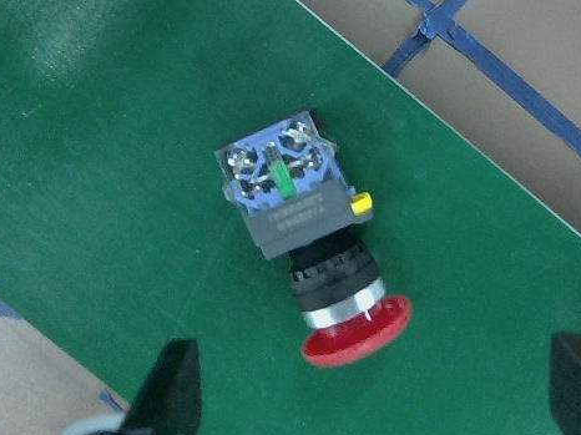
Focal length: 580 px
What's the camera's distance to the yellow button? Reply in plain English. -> About 0.194 m from the camera.
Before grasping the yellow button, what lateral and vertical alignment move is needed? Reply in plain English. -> You'd go 0.000 m to the left and 0.033 m up.
